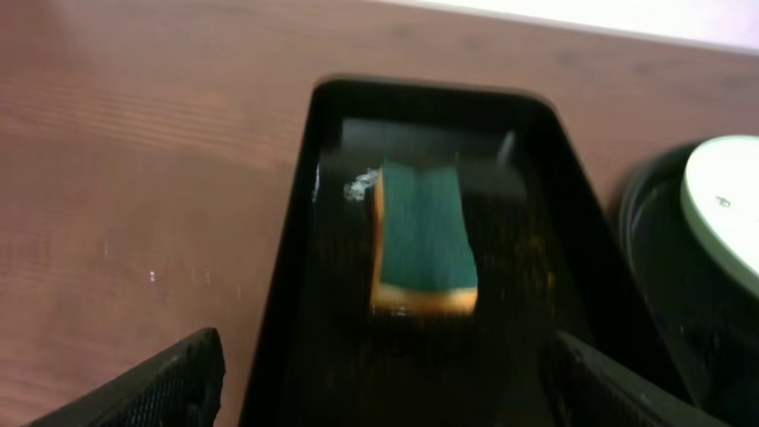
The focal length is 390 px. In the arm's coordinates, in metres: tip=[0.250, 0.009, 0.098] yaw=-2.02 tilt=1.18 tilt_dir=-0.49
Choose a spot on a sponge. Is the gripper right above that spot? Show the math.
Sponge: pixel (422, 239)
Where the gripper would land: below the image
Gap right in the image ≈ 0.030 m
Gap up in the image ≈ 0.094 m
Image right, in the arm's axes = (cos(yaw), sin(yaw)) = (cos(-2.02), sin(-2.02)) = (-0.434, -0.901)
Image up, in the arm's axes = (-sin(yaw), cos(yaw)) = (0.901, -0.434)
Move = gap right · image right + gap up · image up = 0.030 · (-0.434, -0.901) + 0.094 · (0.901, -0.434) = (0.072, -0.068) m
New position = tip + move = (0.250, 0.009) + (0.072, -0.068) = (0.322, -0.059) m
Length of the move = √(0.072² + (-0.068)²) = 0.099 m
Lined up (within 0.02 m)? 0.099 ≥ 0.02, so no
